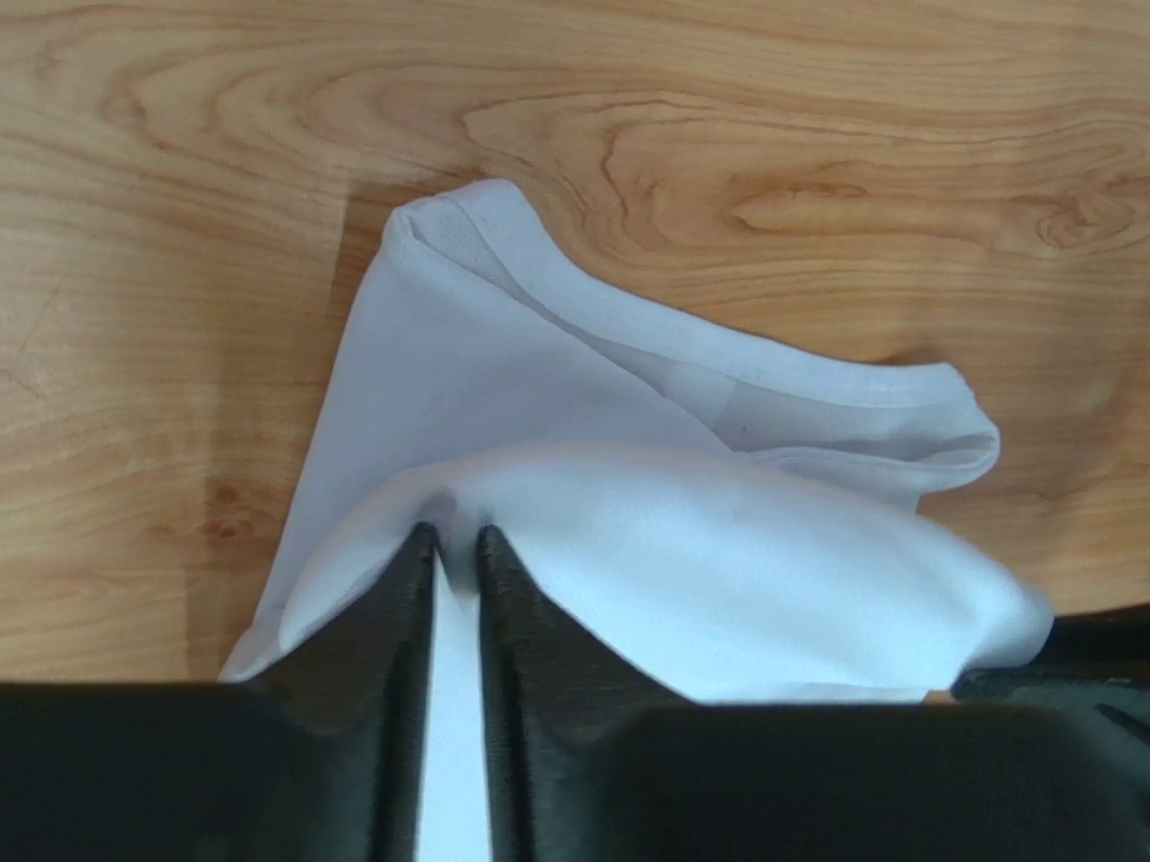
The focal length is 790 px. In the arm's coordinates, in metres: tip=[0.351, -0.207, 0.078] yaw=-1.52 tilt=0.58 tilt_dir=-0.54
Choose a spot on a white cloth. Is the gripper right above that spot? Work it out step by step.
White cloth: pixel (770, 586)
Spot straight below the gripper: (437, 517)
Gap right in the image: about 0.079 m
Gap up in the image: about -0.026 m
Image right, in the arm's axes = (cos(yaw), sin(yaw)) = (cos(-1.52), sin(-1.52)) = (0.051, -0.999)
Image up, in the arm's axes = (-sin(yaw), cos(yaw)) = (0.999, 0.051)
Move = gap right * image right + gap up * image up = 0.079 * (0.051, -0.999) + (-0.026) * (0.999, 0.051) = (-0.022, -0.080) m
Target = tip + move = (0.351, -0.207) + (-0.022, -0.080) = (0.329, -0.287) m
Distance to move = sqrt((-0.022)^2 + (-0.080)^2) = 0.083 m
Lined up (within 0.02 m)? 0.083 >= 0.02, so no
